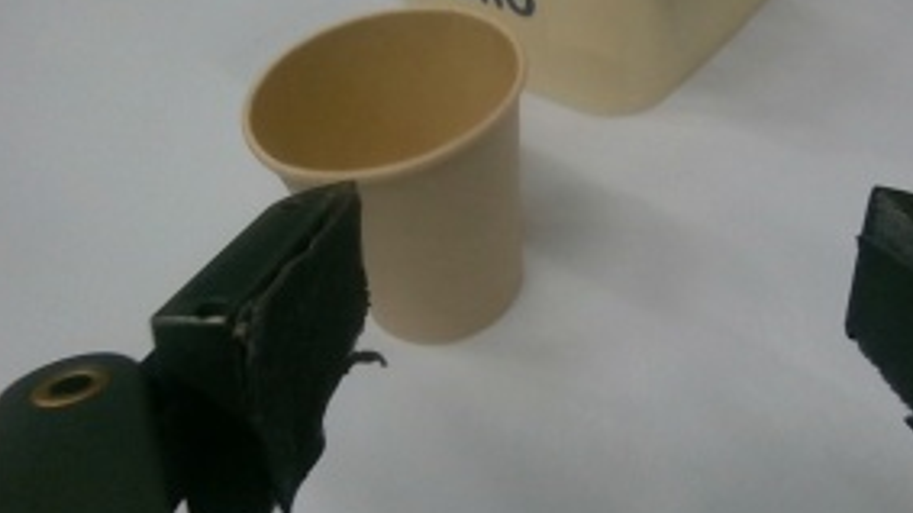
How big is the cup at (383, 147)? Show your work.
Real size ~ 9.4 cm
Edges: (383, 14), (383, 327)
Size in the image = 327 - 14 = 313 px
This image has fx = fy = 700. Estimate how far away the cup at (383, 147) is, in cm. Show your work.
Depth = focal length * real size / size in the image = 700 * 9.4 / 313 = 21.0 cm
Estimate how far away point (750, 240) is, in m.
0.237
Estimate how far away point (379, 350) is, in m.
0.221
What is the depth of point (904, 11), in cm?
32.5
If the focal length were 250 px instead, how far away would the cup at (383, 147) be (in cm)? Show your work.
Depth = focal length * real size / size in the image = 250 * 9.4 / 313 = 7.5 cm
